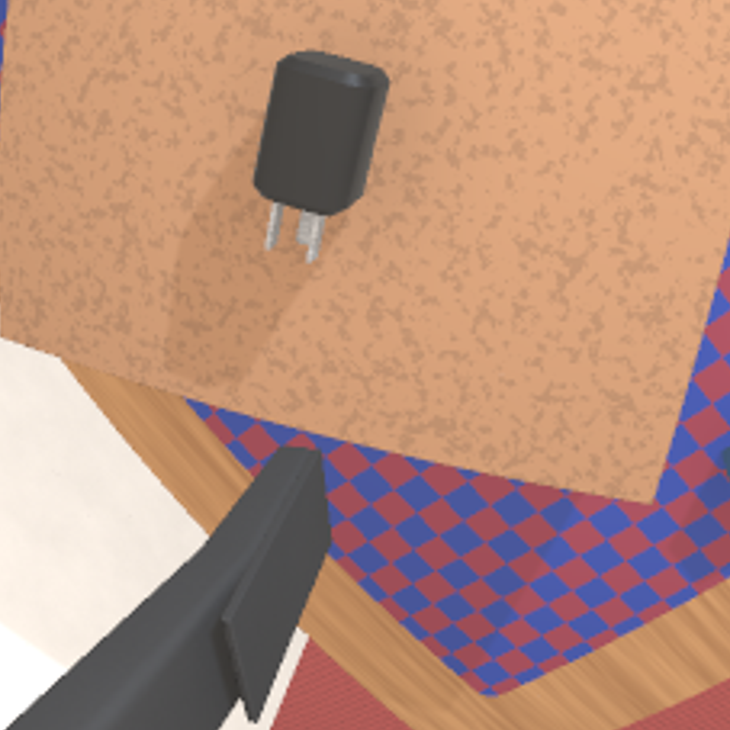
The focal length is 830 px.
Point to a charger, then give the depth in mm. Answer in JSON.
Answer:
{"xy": [316, 139], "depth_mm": 209}

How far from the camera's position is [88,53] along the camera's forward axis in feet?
0.818

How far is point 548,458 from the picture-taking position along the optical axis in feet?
0.868

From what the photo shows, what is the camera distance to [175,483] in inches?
16.57

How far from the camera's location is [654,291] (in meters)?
0.233

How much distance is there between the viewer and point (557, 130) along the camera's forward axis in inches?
8.69

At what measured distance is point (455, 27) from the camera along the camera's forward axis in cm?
21.6
